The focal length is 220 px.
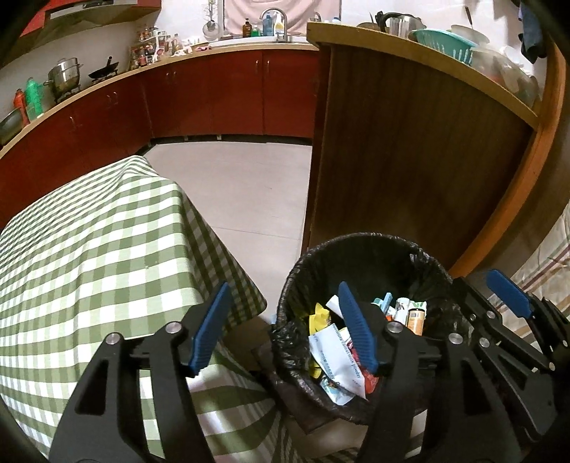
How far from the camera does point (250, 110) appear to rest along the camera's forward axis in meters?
1.368

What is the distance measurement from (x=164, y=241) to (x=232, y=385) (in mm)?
125

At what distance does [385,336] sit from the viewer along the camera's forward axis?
6.9 centimetres

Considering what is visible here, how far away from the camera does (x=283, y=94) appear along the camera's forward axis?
1262 mm

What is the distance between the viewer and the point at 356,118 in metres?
0.363

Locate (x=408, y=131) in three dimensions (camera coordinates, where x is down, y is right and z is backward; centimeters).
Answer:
(-19.6, 24.4, -35.5)

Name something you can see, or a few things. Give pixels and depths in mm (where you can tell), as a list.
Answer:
- black bag (370, 249): 262 mm
- wooden counter (409, 142): 370 mm
- green checked cloth (93, 249)

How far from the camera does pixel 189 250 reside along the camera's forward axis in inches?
6.80

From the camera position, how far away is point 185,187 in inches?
47.47

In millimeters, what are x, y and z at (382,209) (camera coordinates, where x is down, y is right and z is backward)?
(-53, 241, -511)

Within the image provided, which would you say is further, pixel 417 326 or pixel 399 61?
pixel 399 61

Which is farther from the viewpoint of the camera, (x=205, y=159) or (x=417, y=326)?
(x=205, y=159)

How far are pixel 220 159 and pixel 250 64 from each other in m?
0.692

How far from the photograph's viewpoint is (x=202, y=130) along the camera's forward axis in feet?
4.980

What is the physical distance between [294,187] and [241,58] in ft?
3.097

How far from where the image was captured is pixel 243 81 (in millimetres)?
1204

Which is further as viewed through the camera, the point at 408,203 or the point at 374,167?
the point at 408,203

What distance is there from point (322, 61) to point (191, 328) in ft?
1.386
